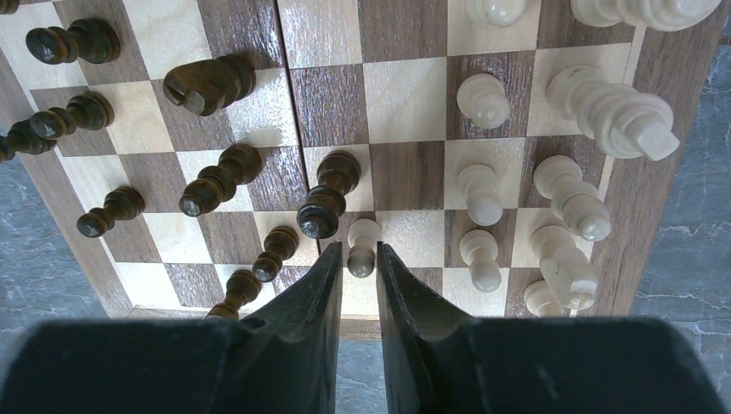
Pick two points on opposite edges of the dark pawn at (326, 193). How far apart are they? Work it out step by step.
True size ≈ 1.2 cm
Endpoints: (313, 187), (346, 202)
Apparent size = √((346 - 313)² + (202 - 187)²) = 36 px
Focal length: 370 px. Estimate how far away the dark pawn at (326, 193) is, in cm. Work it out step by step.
Depth = focal length · true size / apparent size = 370 · 1.2 / 36 = 12.3 cm
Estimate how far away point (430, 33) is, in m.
0.127
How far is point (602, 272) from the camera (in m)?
0.163
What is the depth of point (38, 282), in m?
0.258
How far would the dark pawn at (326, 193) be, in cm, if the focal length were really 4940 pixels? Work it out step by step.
Depth = focal length · true size / apparent size = 4940 · 1.2 / 36 = 164.7 cm
